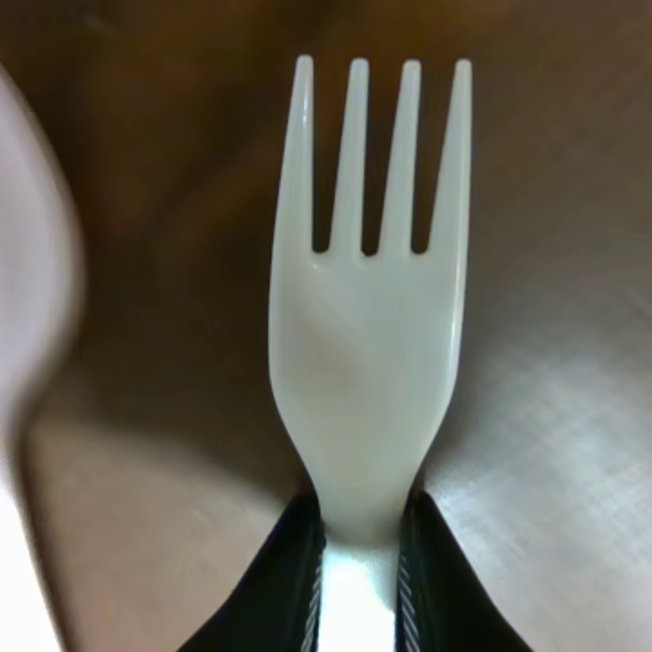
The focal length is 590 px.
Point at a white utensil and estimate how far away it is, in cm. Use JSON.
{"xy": [364, 310], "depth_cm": 8.2}
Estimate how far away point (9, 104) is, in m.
0.071
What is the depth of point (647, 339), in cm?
8.7
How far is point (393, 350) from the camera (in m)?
0.085
